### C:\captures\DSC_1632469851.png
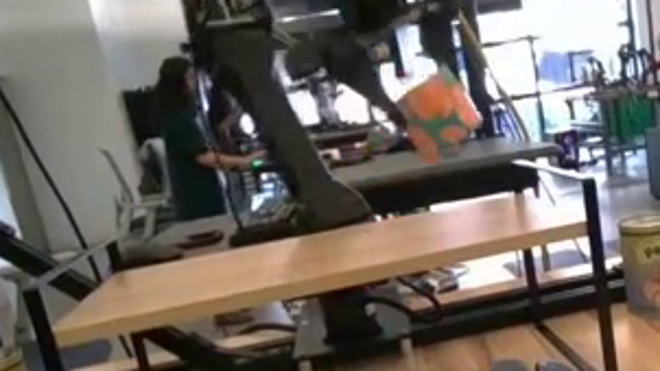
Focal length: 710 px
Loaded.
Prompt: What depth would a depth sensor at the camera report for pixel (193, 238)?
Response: 134.6 cm or so.

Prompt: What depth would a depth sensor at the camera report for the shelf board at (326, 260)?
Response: I'd estimate 56.3 cm.

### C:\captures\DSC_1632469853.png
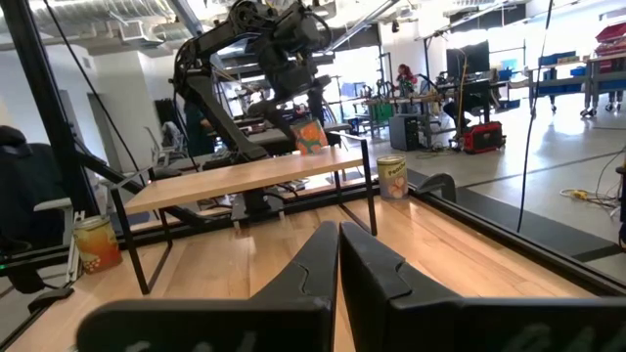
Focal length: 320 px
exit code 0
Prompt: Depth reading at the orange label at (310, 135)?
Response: Depth: 63.9 cm.

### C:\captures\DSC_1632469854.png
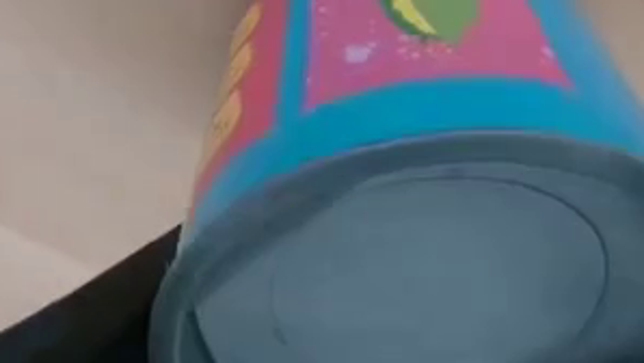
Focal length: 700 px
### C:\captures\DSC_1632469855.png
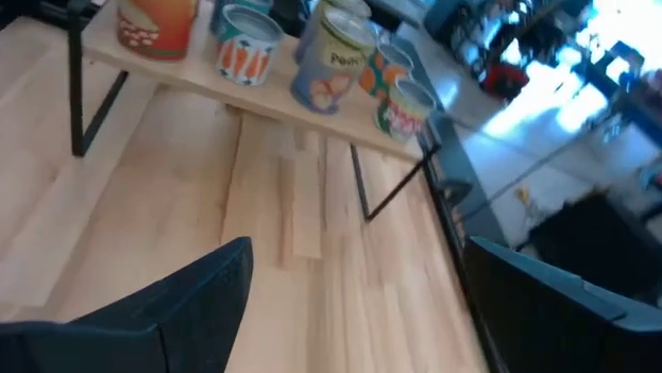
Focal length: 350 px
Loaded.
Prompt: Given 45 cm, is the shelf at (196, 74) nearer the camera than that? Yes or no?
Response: yes

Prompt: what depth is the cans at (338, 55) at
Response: Its depth is about 36.7 cm.

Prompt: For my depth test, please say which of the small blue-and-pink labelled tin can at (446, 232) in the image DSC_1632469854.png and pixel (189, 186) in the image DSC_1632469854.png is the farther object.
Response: Pixel (189, 186) in the image DSC_1632469854.png is the farther one.

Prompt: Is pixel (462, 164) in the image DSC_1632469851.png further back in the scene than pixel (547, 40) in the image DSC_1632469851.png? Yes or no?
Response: no

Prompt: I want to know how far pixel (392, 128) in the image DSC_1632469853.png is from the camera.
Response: Estimated at 527.9 cm.

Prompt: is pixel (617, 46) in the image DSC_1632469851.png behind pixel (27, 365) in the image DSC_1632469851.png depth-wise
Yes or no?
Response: yes

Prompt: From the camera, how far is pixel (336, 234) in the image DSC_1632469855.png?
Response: Close to 51.2 cm.

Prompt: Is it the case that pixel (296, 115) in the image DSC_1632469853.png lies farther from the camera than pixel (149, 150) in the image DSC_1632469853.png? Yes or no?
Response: no

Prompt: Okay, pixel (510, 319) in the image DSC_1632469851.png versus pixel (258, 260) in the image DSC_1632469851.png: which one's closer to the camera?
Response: Pixel (258, 260) in the image DSC_1632469851.png, it seems.

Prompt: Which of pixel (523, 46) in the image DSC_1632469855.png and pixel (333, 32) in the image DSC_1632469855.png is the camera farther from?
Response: Pixel (523, 46) in the image DSC_1632469855.png is the more distant one.

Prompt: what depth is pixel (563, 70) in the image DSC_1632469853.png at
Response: 505.6 cm or so.

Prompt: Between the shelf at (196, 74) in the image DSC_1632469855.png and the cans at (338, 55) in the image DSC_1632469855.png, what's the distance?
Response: The distance is about 15.0 cm.

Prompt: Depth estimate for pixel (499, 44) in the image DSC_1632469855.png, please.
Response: It's roughly 424.3 cm from the lens.

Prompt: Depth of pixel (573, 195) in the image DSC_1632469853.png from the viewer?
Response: I'd estimate 263.5 cm.

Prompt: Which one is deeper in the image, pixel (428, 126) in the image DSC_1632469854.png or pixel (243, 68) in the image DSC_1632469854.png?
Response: That's pixel (243, 68) in the image DSC_1632469854.png.

